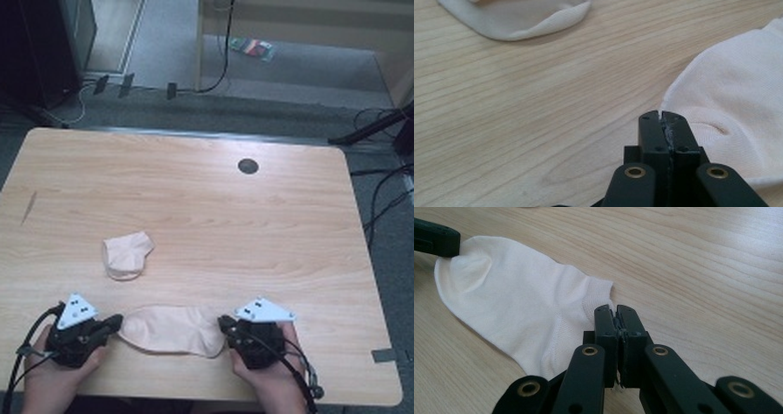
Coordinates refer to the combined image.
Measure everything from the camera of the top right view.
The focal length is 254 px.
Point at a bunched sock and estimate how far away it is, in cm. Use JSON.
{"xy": [513, 13], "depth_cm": 12.7}
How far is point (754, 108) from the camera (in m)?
0.125
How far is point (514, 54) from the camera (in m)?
0.130
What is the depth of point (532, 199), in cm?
9.8
